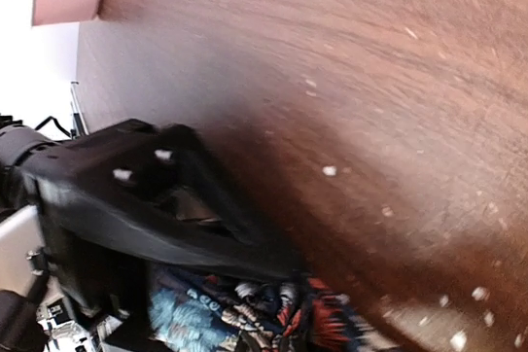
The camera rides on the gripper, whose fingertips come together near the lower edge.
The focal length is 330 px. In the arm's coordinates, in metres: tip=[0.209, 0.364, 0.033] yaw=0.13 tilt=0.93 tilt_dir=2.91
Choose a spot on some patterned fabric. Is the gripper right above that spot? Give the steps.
Patterned fabric: at (199, 312)
Where the gripper would land: (323, 315)
Gap right in the image ≈ -0.016 m
Gap up in the image ≈ 0.008 m
Image right, in the arm's axes = (cos(yaw), sin(yaw)) = (cos(0.13), sin(0.13)) = (0.992, 0.130)
Image up, in the arm's axes = (-sin(yaw), cos(yaw)) = (-0.130, 0.992)
Move = gap right × image right + gap up × image up = -0.016 × (0.992, 0.130) + 0.008 × (-0.130, 0.992) = (-0.017, 0.006) m
Target = tip + move = (0.209, 0.364) + (-0.017, 0.006) = (0.192, 0.370) m
Length of the move = √((-0.017)² + 0.006²) = 0.018 m
Lined up (within 0.02 m)? 0.018 < 0.02, so yes
